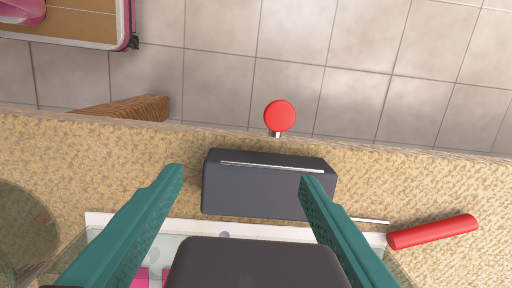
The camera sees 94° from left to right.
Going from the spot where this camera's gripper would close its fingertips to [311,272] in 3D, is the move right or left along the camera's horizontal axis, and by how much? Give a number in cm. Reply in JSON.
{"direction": "right", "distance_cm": 1.9}

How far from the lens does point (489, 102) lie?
1.105 m

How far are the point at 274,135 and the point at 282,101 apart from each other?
1.63 inches

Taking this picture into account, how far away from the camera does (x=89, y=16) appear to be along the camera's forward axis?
76.2 cm

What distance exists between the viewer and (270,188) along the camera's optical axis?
280 mm

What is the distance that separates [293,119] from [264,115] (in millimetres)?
32

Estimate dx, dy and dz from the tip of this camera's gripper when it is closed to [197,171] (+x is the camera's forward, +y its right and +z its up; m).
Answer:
(0.167, -0.072, -0.013)

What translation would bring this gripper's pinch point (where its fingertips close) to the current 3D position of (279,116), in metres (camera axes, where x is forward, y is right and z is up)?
(0.091, 0.035, 0.055)

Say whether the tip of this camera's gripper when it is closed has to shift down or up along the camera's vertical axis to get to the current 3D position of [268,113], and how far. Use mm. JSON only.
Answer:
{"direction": "up", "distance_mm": 58}

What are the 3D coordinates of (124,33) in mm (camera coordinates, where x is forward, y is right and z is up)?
(793, -437, 367)

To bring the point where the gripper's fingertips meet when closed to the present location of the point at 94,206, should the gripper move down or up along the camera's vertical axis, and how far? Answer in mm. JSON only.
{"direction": "down", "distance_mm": 64}

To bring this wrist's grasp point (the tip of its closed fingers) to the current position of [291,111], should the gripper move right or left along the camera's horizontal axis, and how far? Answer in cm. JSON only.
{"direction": "right", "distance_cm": 4.8}

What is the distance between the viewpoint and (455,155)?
37.2 cm

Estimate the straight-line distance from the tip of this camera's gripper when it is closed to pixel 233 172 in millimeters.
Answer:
107

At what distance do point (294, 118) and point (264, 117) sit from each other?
1.29 inches

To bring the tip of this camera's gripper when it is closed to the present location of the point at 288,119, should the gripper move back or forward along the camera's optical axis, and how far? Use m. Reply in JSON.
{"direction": "forward", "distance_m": 0.093}

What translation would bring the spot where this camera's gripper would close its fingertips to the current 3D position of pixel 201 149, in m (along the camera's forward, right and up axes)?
(0.158, -0.065, 0.018)

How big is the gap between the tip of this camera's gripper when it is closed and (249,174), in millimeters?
107

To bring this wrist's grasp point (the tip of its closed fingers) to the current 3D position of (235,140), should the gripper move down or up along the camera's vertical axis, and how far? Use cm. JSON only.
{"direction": "up", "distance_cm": 3.0}

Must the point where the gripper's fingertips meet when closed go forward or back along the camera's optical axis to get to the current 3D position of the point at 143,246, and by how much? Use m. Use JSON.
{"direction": "back", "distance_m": 0.069}
